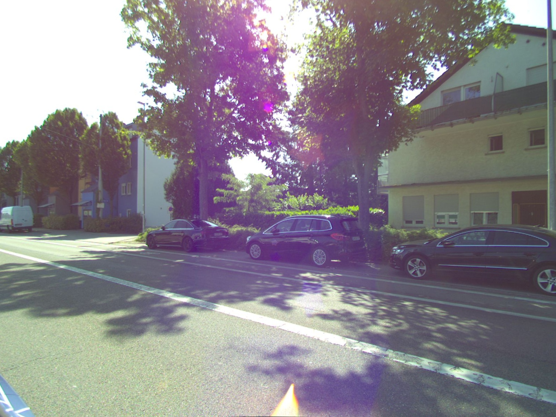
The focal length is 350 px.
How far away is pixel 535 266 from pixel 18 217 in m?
41.3

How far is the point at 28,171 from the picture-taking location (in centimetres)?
4383

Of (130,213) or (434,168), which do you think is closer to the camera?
(434,168)

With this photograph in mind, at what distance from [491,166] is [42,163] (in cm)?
4005

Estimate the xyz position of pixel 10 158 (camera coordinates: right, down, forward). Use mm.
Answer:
(-40469, -7347, 51367)

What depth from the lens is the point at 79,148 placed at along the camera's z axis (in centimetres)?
3758

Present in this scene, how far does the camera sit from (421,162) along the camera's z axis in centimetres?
1946

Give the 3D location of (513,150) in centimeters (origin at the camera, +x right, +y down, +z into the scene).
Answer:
(1083, -261, 1624)

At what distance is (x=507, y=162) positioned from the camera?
16.4 m

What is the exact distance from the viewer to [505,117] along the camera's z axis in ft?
51.6

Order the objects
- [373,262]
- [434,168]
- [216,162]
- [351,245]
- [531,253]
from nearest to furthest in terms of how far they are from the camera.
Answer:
[531,253] → [351,245] → [373,262] → [434,168] → [216,162]

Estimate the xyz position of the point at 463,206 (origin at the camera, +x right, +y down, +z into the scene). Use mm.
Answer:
(9390, -85, 17787)

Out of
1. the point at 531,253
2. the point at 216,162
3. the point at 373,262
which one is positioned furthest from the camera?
the point at 216,162

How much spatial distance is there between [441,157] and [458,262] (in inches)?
468

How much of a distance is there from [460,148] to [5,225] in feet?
136

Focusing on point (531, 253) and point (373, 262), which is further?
point (373, 262)

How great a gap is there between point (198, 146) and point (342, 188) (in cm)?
2007

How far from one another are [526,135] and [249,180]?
15.2 meters

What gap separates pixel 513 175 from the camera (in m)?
16.2

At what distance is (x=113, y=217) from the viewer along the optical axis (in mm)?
36676

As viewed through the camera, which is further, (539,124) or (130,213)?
(130,213)

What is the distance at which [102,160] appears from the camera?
30.7 meters

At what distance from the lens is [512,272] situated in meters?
7.73
